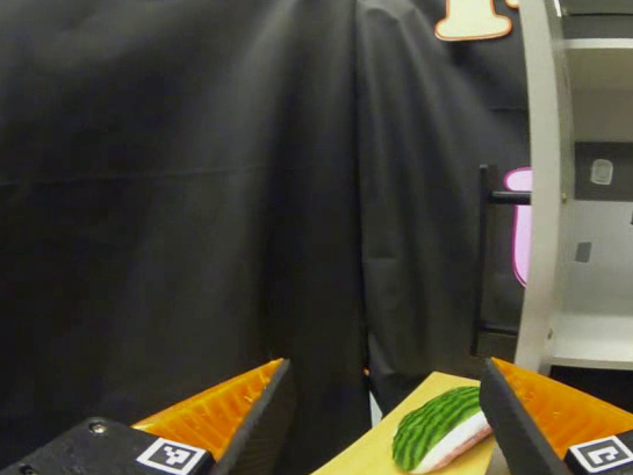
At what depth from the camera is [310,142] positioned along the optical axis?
0.78m

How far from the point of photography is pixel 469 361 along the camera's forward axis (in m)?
0.88

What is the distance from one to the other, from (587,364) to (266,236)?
0.60 meters

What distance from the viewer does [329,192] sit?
838mm

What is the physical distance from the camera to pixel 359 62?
85.2 cm

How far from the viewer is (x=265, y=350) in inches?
28.38

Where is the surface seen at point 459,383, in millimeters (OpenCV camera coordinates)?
(368, 466, 893)

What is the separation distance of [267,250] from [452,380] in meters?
0.66

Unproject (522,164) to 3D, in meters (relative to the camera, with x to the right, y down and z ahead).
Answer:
(0.429, -0.171, 0.680)

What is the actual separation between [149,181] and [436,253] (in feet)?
2.11

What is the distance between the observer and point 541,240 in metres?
0.18

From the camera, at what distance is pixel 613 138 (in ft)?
1.71

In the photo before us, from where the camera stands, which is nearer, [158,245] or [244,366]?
[158,245]

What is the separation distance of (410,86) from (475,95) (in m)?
0.16

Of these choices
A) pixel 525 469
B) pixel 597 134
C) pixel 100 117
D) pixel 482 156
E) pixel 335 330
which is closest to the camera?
pixel 525 469

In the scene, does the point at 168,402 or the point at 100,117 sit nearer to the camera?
the point at 100,117

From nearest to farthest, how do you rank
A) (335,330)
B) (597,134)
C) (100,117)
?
(100,117) < (597,134) < (335,330)

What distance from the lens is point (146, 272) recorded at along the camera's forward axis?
0.54 m

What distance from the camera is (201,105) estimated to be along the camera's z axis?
0.57 metres

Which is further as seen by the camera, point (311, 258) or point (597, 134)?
point (311, 258)

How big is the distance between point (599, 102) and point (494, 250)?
435 mm

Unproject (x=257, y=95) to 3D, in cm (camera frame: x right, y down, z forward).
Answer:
(-12.0, -29.7, 64.9)

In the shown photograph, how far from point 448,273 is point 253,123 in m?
0.58
